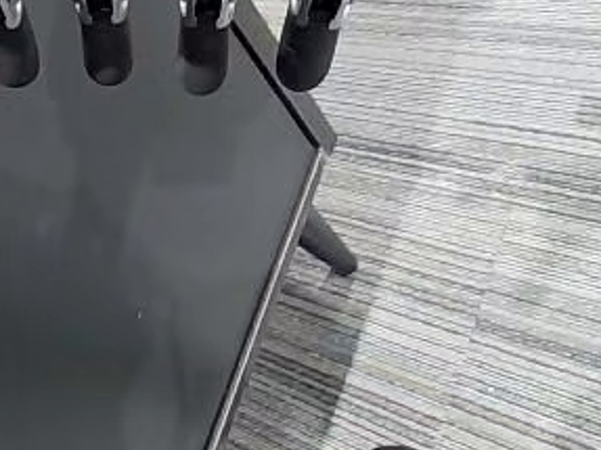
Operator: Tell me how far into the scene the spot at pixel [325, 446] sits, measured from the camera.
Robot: about 617 mm
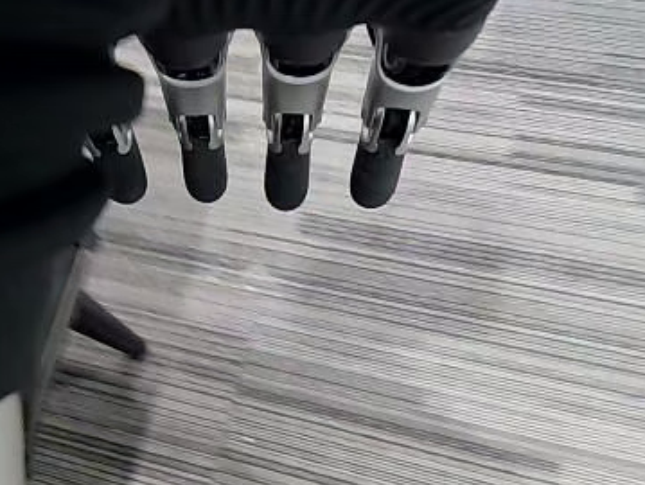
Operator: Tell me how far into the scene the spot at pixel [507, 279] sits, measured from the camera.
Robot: about 628 mm
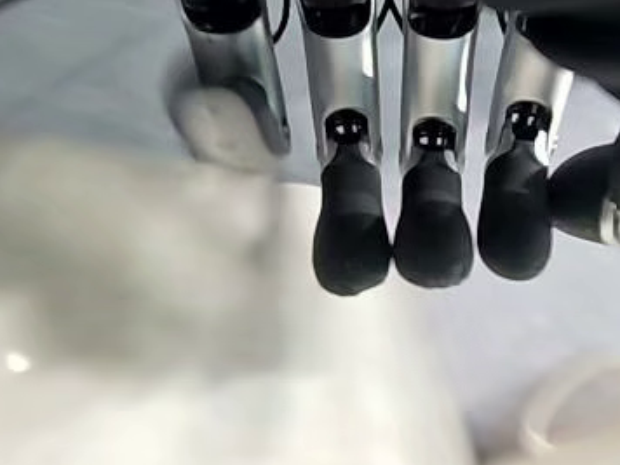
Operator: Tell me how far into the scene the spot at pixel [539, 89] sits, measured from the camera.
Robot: about 113 mm
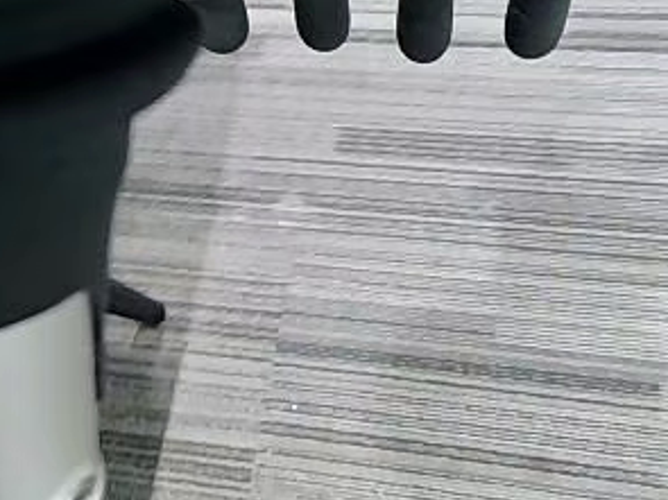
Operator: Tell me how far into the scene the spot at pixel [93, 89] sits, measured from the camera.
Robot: about 63 mm
